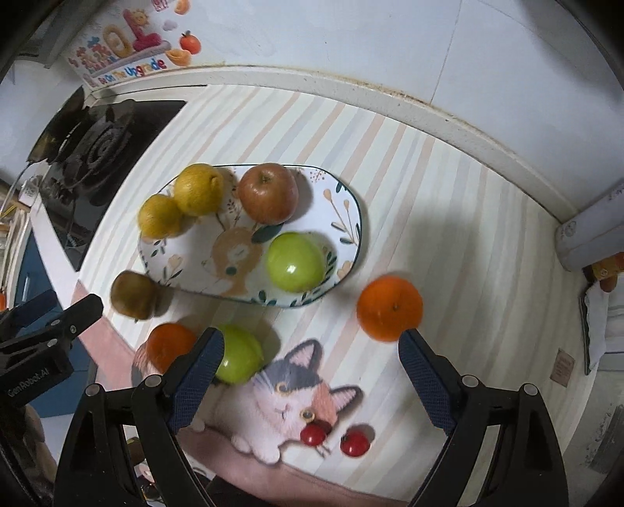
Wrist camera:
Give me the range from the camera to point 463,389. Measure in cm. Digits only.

6.4

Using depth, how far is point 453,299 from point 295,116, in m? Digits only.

0.334

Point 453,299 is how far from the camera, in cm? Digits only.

23.8

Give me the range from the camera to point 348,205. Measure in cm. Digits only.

24.8

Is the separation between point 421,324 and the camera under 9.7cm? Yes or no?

No.

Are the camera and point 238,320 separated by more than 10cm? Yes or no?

Yes.

